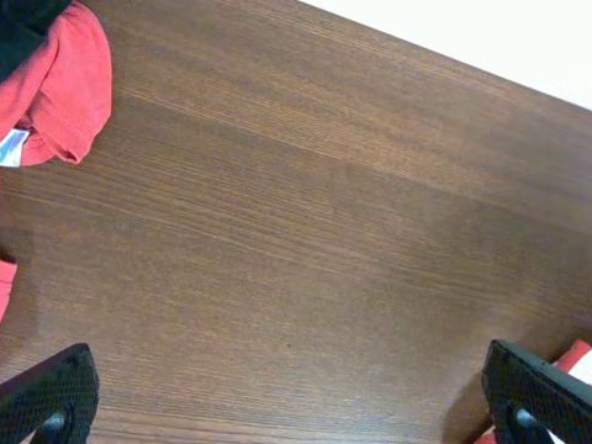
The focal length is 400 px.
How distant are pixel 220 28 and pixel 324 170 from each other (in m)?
0.16

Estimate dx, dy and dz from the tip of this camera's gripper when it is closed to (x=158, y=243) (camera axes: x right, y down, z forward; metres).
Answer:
(-0.111, -0.016, 0.233)

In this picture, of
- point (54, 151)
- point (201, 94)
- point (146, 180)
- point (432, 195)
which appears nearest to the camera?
point (54, 151)

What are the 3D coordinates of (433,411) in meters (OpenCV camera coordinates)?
(0.126, 0.173, 0.364)

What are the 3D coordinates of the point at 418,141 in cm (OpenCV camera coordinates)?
(12.3, -8.1, 40.3)

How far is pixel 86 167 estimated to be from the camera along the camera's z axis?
32.4 centimetres

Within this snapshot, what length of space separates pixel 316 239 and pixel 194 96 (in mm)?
167

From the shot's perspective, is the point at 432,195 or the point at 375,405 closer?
the point at 375,405

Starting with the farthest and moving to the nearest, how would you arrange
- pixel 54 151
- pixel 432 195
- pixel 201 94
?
pixel 432 195 > pixel 201 94 > pixel 54 151

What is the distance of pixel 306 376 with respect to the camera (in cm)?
34.0

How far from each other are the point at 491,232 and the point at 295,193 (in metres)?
0.21

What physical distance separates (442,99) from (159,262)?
32.2 cm

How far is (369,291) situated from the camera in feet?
1.20

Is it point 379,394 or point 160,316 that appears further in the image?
point 379,394

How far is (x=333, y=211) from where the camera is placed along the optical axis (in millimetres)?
369

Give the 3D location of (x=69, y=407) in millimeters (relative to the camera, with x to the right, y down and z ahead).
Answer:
(-48, 39, 84)

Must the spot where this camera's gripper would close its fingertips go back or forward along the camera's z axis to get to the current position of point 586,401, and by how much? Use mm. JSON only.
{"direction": "back", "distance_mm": 30}

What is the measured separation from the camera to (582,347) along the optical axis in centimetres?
38.8

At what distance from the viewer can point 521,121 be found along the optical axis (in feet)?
1.44

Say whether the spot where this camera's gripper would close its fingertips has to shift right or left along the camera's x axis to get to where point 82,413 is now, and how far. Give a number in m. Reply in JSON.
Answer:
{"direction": "left", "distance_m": 0.047}

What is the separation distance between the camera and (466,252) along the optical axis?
0.40m

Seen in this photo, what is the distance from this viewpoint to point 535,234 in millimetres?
420

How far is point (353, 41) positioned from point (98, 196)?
28.3 centimetres

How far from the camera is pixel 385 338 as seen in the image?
1.191 feet

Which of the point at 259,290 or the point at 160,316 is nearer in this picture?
the point at 160,316

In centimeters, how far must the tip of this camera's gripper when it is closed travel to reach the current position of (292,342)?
25.7

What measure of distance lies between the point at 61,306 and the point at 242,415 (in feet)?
0.54
